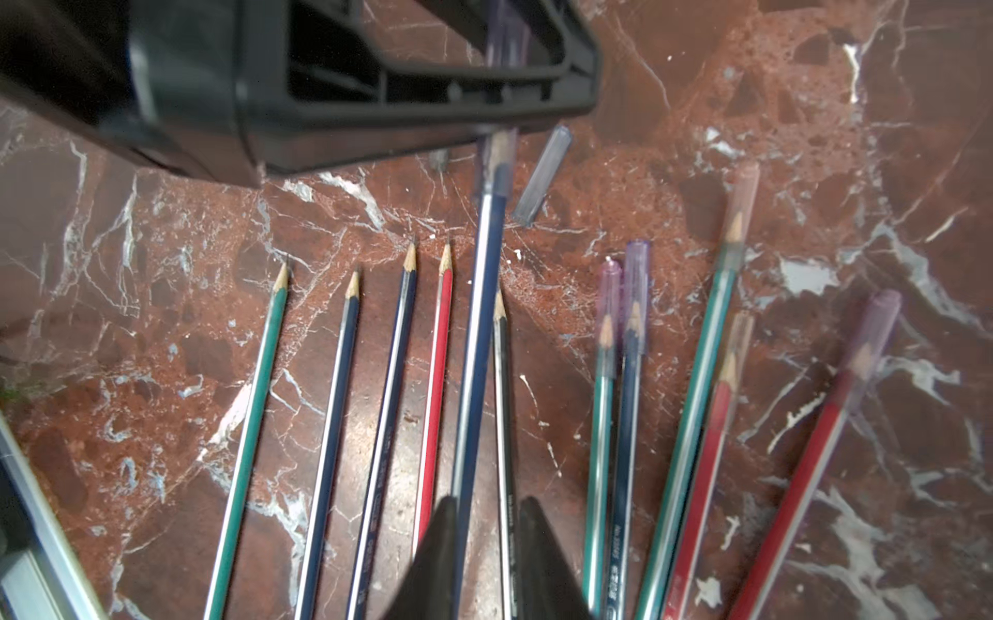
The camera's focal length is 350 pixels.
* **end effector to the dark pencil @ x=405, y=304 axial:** 0.088 metres
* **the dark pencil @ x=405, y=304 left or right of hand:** left
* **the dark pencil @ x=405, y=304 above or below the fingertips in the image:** above
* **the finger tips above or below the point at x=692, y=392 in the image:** below
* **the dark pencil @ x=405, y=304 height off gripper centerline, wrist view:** up 0.016 metres
